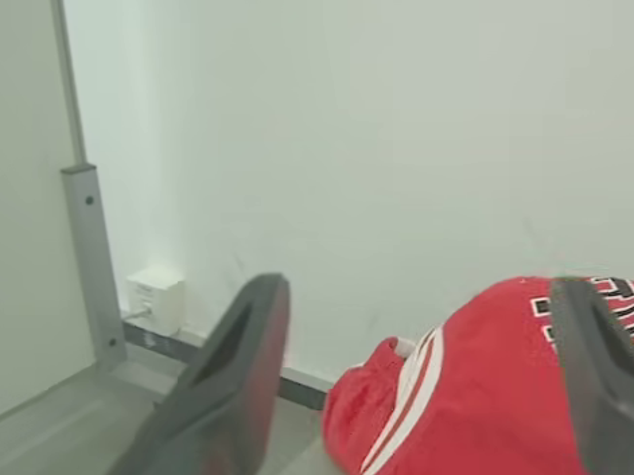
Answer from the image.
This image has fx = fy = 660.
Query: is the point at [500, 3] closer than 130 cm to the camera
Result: yep
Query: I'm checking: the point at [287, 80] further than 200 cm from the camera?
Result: nope
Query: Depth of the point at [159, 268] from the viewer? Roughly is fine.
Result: approx. 114 cm
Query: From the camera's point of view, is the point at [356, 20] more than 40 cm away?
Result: yep
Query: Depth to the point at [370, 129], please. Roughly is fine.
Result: approx. 82 cm
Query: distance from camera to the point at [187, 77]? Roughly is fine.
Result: approx. 98 cm
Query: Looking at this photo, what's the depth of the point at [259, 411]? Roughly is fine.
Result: approx. 9 cm
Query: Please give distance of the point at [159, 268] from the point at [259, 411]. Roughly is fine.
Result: approx. 108 cm
